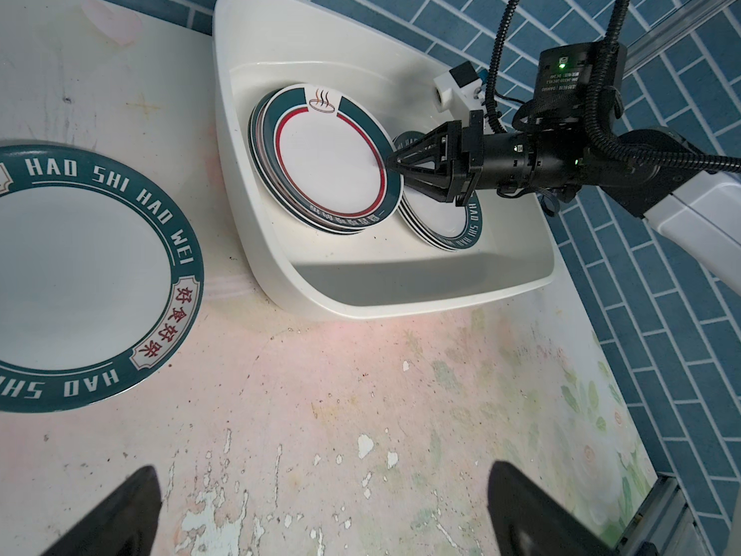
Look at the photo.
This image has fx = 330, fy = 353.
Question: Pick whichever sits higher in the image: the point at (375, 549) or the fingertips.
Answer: the fingertips

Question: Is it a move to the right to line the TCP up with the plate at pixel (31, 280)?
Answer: no

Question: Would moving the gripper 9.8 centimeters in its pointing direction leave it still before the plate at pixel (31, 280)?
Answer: yes

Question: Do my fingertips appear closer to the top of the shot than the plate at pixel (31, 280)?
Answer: no

